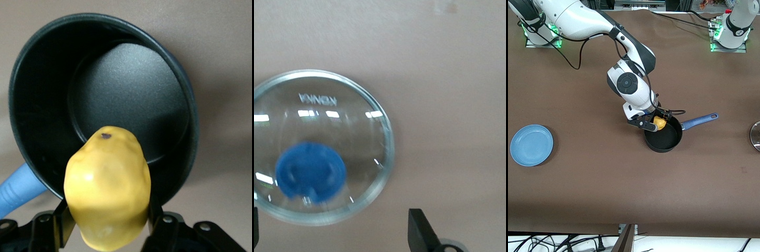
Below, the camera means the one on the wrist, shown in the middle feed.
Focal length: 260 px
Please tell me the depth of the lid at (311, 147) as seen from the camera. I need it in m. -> I'd estimate 0.211 m.
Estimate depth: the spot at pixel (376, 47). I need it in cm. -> About 25.0 cm from the camera.
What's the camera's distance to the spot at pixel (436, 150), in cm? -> It's 29.8 cm away.
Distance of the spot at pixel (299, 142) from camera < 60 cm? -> yes
